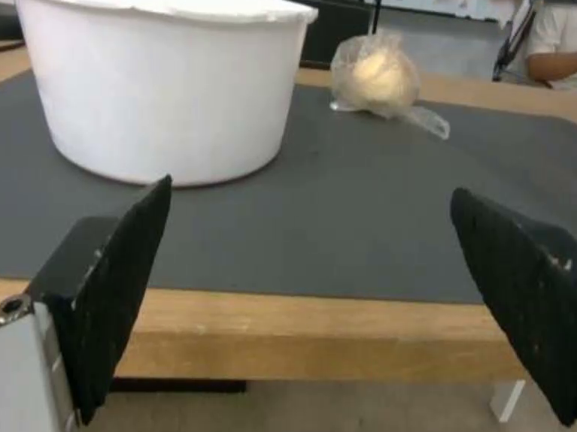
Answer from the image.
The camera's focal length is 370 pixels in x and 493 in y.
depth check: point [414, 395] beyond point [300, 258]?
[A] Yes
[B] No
A
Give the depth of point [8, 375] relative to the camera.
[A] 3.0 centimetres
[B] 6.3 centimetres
B
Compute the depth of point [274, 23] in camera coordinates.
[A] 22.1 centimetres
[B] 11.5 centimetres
A
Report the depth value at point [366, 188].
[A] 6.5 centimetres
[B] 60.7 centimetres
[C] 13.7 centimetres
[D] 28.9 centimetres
D
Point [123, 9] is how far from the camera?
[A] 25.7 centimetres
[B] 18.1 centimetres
B
